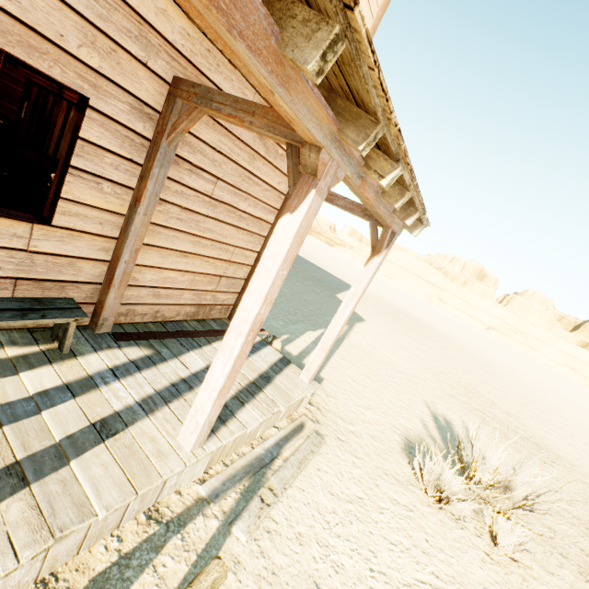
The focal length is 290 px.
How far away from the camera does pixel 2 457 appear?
186cm

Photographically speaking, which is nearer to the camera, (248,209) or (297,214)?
(297,214)

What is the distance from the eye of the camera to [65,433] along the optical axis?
7.14 ft

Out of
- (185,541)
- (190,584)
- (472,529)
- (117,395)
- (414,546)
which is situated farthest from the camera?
(472,529)

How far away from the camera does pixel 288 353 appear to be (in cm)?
645

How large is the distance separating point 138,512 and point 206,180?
11.1ft

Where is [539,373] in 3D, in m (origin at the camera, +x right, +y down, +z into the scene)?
(32.71, 10.50, 39.28)

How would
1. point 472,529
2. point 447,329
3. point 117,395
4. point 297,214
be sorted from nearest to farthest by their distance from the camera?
point 297,214 < point 117,395 < point 472,529 < point 447,329

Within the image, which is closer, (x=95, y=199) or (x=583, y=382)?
(x=95, y=199)

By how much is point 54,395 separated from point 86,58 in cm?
267

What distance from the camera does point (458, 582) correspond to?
3174mm

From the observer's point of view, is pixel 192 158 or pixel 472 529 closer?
pixel 192 158

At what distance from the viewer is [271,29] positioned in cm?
120

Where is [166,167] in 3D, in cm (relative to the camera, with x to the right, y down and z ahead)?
(-131, -130, 300)

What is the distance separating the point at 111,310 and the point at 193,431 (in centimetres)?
179

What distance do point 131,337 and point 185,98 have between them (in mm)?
2644

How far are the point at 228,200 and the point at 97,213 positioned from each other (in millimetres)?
1654

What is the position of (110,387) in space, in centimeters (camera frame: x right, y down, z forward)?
(-172, 87, 275)

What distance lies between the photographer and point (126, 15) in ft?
7.60

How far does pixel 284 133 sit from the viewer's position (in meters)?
2.17

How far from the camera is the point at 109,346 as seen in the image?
3258mm

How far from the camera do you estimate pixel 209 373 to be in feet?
8.00

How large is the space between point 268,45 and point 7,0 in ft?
6.55
